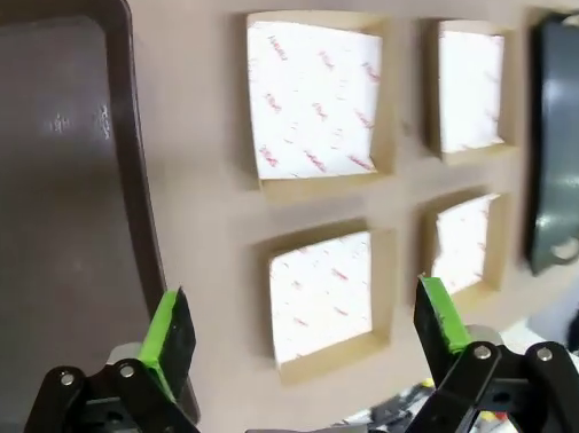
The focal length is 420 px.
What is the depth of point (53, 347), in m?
0.273
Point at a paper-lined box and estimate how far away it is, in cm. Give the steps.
Position in the image: (320, 65)
Edge pixels: (321, 12), (321, 194)
Size in the image = 194 - 12 = 182 px
Actual size: about 15.4 cm
Distance from the camera = focal length * actual size / size in the image = 420 * 15.4 / 182 = 35.5 cm
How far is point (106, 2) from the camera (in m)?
0.241
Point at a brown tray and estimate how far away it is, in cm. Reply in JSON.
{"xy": [55, 278], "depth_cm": 26.9}
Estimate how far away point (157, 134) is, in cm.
29.5
